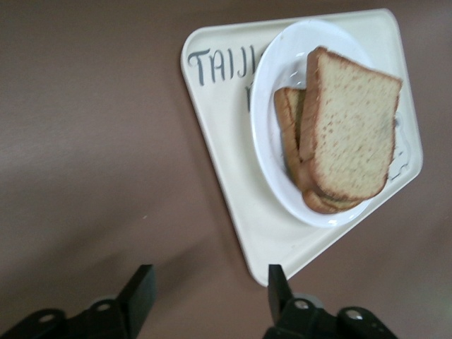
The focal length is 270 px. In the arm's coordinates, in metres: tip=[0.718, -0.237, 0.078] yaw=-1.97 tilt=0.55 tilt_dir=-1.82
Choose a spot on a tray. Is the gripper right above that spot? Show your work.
Tray: pixel (220, 56)
Spot straight below the gripper: (165, 244)
Offset right in the image ~ 0.060 m
Offset up in the image ~ 0.175 m
Image right, in the arm's axes = (cos(yaw), sin(yaw)) = (cos(-1.97), sin(-1.97)) = (-0.389, -0.921)
Image up, in the arm's axes = (-sin(yaw), cos(yaw)) = (0.921, -0.389)
Move = offset right * image right + offset up * image up = 0.060 * (-0.389, -0.921) + 0.175 * (0.921, -0.389) = (0.138, -0.123) m
Target = tip + move = (0.718, -0.237) + (0.138, -0.123) = (0.856, -0.360) m
Length of the move = sqrt(0.138**2 + (-0.123)**2) = 0.185 m
Lined up (within 0.02 m)? 0.185 >= 0.02, so no
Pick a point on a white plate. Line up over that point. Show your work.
White plate: pixel (281, 68)
Spot straight below the gripper: (165, 244)
Offset right in the image ~ 0.120 m
Offset up in the image ~ 0.167 m
Image right, in the arm's axes = (cos(yaw), sin(yaw)) = (cos(-1.97), sin(-1.97)) = (-0.389, -0.921)
Image up, in the arm's axes = (-sin(yaw), cos(yaw)) = (0.921, -0.389)
Move = offset right * image right + offset up * image up = 0.120 * (-0.389, -0.921) + 0.167 * (0.921, -0.389) = (0.107, -0.175) m
Target = tip + move = (0.718, -0.237) + (0.107, -0.175) = (0.825, -0.412) m
Length of the move = sqrt(0.107**2 + (-0.175)**2) = 0.205 m
Already lined up (within 0.02 m)? 0.205 >= 0.02, so no
